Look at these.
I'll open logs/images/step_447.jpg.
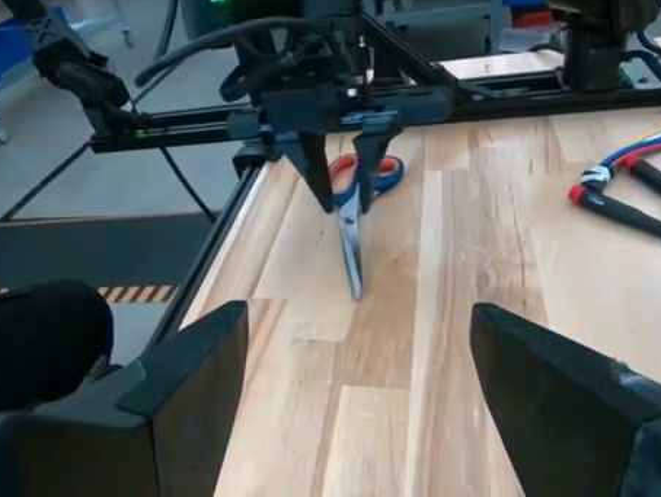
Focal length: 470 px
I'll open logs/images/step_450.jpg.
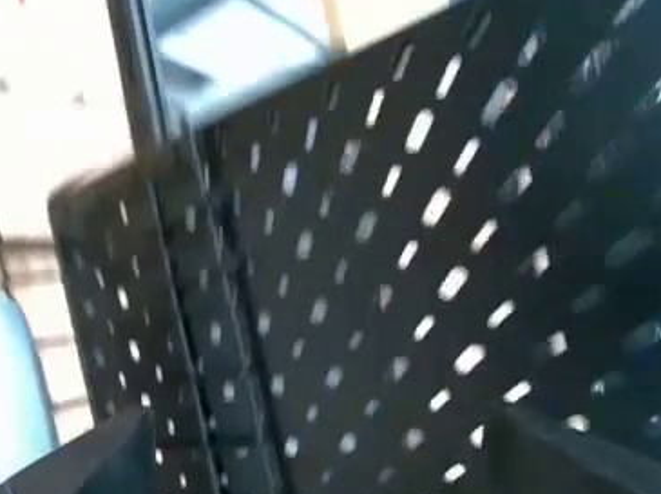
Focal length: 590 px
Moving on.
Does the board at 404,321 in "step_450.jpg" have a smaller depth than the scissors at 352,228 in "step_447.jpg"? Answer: yes
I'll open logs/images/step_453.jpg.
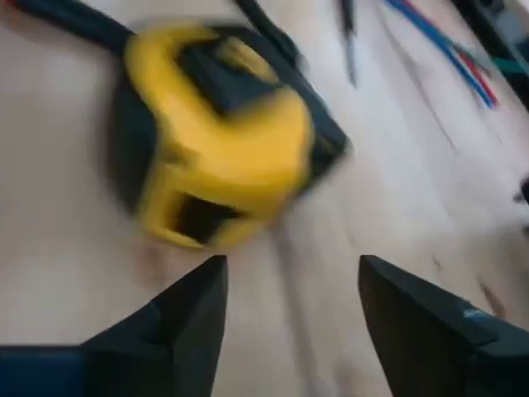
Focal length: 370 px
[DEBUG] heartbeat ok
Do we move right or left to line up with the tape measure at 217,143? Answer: left
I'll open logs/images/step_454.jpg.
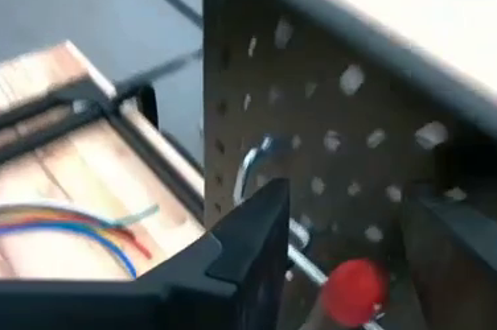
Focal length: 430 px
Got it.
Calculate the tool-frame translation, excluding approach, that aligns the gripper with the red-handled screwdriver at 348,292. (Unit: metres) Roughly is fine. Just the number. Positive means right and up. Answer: (+0.00, -0.02)
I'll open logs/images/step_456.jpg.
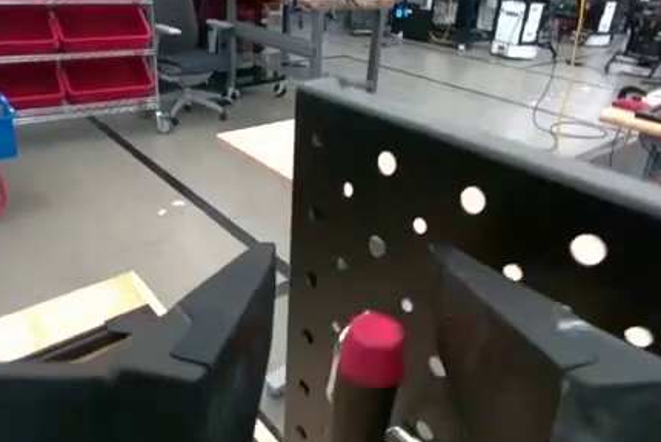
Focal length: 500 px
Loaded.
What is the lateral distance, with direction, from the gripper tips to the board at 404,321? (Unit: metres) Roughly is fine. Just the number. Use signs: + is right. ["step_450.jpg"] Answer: +0.04
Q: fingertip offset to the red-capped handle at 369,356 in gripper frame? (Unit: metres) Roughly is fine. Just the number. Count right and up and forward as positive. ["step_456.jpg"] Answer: (+0.00, -0.02, -0.01)
